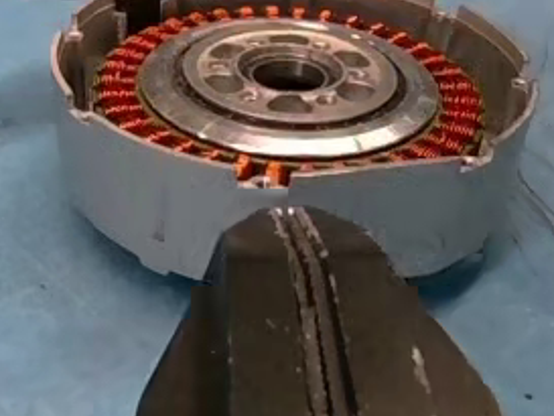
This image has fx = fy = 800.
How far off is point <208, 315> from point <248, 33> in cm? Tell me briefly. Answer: About 11.2 cm apart.
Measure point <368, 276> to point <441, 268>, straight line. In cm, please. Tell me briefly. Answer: Approximately 7.2 cm.
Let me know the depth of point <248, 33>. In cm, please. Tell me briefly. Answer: 18.2 cm or so.
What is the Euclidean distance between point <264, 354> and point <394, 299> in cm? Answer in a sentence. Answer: It comes to 1.6 cm.
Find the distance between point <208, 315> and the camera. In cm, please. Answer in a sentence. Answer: The depth is 8.1 cm.
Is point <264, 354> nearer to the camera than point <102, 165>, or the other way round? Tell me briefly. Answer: Looks like point <264, 354>.
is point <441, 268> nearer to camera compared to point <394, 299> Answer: nope
